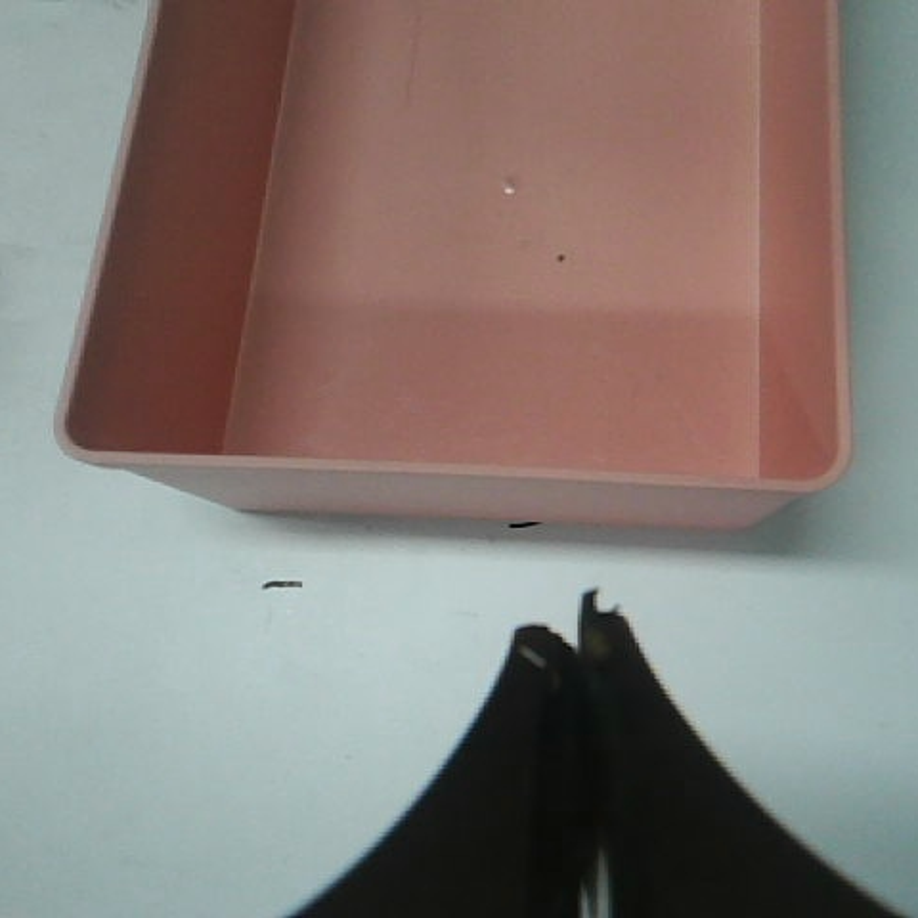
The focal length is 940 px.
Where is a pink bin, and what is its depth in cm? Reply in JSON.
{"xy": [492, 259], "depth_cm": 41.0}
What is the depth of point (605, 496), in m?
0.305
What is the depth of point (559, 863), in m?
0.083
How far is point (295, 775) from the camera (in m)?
0.353
